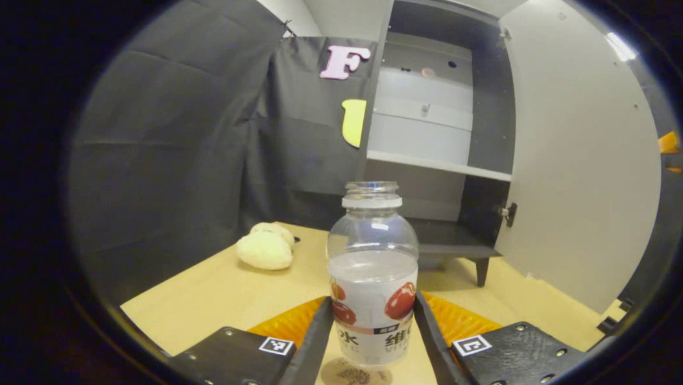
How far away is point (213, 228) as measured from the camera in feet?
2.740

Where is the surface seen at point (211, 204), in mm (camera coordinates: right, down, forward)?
(-610, 64, 826)

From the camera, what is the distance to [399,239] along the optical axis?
11.2 centimetres

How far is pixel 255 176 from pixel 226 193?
0.628ft

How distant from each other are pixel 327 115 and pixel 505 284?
1.192 m

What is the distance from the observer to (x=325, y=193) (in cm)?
100.9

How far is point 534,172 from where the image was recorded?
0.288 metres

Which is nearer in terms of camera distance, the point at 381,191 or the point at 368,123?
the point at 381,191

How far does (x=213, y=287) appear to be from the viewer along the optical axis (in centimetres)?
35.5

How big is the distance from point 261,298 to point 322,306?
13.62 inches

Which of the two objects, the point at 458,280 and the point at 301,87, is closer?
the point at 458,280

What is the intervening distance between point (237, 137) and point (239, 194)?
0.330 m

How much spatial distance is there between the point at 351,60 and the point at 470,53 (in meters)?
0.825

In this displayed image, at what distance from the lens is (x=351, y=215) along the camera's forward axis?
12.3 centimetres

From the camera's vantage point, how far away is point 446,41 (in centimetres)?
56.7

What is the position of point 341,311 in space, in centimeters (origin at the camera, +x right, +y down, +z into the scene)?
(-0.3, 8.4, 11.0)

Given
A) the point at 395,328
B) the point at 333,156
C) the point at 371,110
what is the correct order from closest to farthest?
the point at 395,328 < the point at 371,110 < the point at 333,156

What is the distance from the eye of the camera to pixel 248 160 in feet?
3.346

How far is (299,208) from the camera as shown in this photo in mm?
1030

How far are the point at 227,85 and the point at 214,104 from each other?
0.485 feet

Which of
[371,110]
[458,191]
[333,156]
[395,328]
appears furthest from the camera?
[333,156]

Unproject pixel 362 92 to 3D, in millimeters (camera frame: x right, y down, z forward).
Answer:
(114, -695, 1132)

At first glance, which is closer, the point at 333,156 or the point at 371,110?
the point at 371,110
